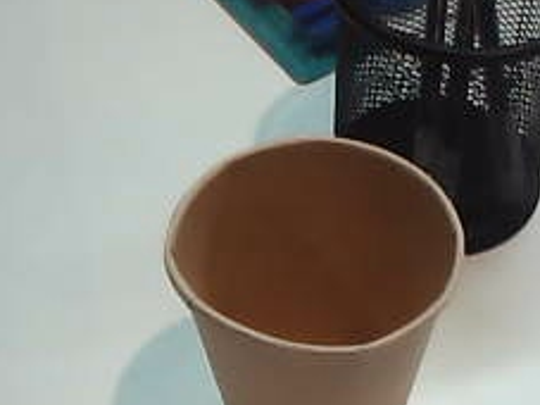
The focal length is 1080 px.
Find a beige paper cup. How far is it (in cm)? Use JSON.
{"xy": [312, 248], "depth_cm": 32.6}
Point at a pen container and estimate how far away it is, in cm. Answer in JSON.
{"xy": [455, 58], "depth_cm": 32.0}
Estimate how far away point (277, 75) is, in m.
0.454
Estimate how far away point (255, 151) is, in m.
0.296
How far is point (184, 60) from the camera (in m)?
0.457
